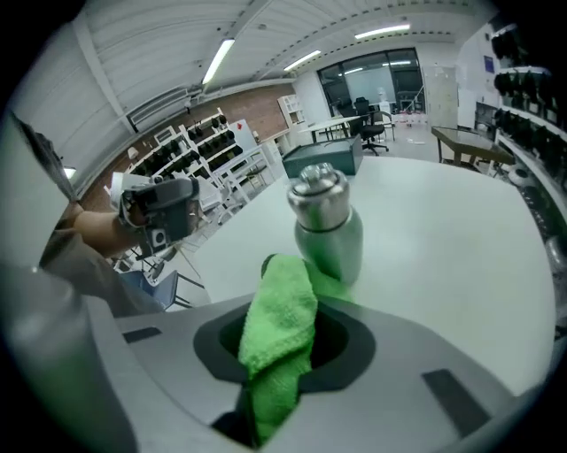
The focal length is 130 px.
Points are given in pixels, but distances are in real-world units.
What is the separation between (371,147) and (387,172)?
2511 millimetres

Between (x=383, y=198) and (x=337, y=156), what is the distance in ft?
0.56

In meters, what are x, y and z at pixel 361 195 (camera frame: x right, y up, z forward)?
(0.165, 0.068, 0.271)

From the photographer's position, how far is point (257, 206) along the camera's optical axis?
41.9cm

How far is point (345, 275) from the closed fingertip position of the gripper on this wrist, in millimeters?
82

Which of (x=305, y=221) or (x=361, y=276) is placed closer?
(x=305, y=221)

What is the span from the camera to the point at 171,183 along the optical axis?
0.14m

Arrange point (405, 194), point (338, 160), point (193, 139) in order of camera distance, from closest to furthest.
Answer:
point (405, 194) → point (338, 160) → point (193, 139)

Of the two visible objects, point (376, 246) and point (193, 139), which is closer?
point (376, 246)

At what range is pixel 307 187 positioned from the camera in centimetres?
9.4

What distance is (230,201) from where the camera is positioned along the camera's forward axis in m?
2.41

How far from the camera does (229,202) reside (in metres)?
2.40

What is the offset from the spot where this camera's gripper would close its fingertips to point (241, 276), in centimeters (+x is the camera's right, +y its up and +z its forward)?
(-8.0, -4.3, 13.4)

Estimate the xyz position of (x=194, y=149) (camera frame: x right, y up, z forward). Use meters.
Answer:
(-2.030, 1.709, 2.361)

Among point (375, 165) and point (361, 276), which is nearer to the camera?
point (361, 276)

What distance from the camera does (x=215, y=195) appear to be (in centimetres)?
188.9

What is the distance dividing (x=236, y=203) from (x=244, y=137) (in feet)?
6.40

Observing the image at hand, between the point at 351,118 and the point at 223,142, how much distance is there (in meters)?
2.83

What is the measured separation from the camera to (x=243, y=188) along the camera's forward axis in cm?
323.2

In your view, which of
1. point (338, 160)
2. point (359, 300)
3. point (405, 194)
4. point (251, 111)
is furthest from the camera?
point (251, 111)

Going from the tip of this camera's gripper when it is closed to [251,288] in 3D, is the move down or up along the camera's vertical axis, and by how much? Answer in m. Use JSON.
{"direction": "down", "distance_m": 0.054}

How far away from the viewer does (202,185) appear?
1.73 metres

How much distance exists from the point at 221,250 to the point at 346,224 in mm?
316

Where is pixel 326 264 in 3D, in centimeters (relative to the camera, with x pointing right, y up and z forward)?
(4.0, -3.8, 12.8)

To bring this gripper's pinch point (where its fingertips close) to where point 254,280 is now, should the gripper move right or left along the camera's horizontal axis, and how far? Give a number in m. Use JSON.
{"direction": "left", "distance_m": 0.049}

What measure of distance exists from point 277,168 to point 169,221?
362.2cm

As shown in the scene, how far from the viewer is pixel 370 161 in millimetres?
359
